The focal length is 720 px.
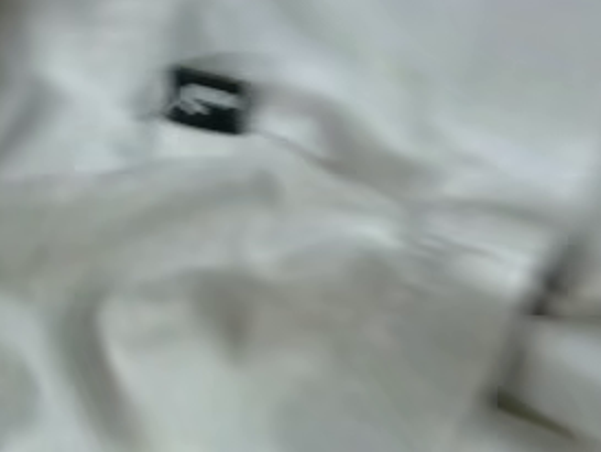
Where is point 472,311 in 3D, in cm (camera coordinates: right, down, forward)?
(3.7, 1.9, 15.9)

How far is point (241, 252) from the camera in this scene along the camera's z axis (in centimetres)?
16.8

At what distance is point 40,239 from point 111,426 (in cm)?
5.3

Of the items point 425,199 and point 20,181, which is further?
point 20,181

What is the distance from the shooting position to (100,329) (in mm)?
178

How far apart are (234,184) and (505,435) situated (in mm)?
83

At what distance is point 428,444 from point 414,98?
0.255 ft

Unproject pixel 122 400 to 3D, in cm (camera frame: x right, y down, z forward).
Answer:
(-4.7, 4.6, 18.1)

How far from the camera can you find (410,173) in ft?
0.51

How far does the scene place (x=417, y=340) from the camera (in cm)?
16.3

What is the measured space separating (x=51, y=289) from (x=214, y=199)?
2.04 inches

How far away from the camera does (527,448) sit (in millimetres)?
161

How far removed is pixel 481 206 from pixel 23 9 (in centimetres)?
11.2

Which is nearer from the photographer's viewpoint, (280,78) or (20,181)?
(280,78)

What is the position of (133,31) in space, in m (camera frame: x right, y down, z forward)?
(-0.038, -0.043, 0.160)

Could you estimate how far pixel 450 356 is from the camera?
6.36 inches

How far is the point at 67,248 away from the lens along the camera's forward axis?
7.02 inches

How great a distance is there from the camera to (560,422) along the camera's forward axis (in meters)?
0.16

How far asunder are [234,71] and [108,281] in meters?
0.06

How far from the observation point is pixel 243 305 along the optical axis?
17.0 cm

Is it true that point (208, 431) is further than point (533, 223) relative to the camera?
Yes
